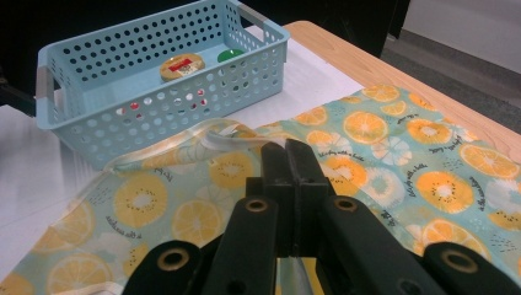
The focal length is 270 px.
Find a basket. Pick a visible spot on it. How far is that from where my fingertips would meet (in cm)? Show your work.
Where the fingertips would meet: pixel (281, 162), depth: about 11.2 cm
Basket: pixel (154, 105), depth: about 29.4 cm
Ahead = object depth - fingertip depth = 29.4 - 11.2 = 18.2 cm
Right of the fingertips: about -12.6 cm
Down from the fingertips: about -5.3 cm
Distance = sqrt(ahead^2 + right^2 + down^2) = sqrt(18.2^2 + (-12.6)^2 + (-5.3)^2) = 22.8 cm
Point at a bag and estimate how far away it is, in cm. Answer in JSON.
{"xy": [381, 153], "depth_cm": 29.6}
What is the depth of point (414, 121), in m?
0.32
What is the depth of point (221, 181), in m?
0.28
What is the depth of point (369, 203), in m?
0.26
